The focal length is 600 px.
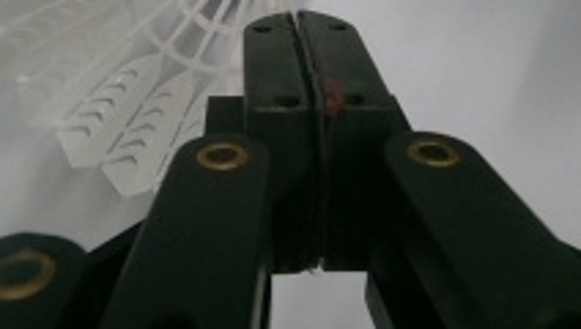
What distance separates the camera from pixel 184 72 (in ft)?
0.48

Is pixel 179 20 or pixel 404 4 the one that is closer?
pixel 179 20

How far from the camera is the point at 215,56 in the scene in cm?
15.0

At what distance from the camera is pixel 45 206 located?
137 mm

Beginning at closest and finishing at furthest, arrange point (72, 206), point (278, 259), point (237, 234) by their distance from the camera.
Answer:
point (237, 234)
point (278, 259)
point (72, 206)

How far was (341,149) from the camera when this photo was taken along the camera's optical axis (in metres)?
0.09

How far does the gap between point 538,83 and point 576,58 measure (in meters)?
0.02

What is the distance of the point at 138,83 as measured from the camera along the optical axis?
143 mm

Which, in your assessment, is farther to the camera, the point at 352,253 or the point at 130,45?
the point at 130,45

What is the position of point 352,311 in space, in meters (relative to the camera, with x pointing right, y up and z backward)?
(0.015, -0.036, -0.153)

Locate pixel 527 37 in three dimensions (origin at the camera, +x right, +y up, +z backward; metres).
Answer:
(0.071, 0.038, -0.178)

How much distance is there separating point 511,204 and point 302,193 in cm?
3.0

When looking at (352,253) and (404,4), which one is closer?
(352,253)

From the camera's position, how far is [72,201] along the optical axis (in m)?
0.14

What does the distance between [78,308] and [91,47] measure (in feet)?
0.31

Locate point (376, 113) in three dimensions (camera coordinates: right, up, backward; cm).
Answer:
(1.3, 0.8, -8.9)

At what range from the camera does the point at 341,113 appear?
88 millimetres

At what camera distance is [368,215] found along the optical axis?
8.9 cm

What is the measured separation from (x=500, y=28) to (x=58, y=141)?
0.419 ft

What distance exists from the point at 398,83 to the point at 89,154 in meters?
0.08

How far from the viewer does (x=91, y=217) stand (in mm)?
138

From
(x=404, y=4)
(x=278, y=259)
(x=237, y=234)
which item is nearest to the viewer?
(x=237, y=234)
